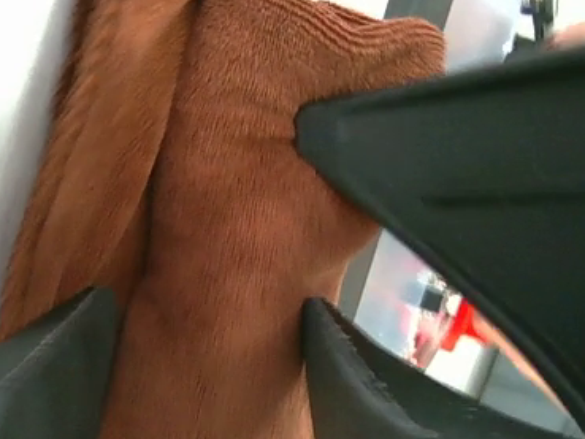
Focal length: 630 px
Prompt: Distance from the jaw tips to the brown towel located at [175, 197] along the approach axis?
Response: 0.017 m

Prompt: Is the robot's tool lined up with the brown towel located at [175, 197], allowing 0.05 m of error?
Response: yes

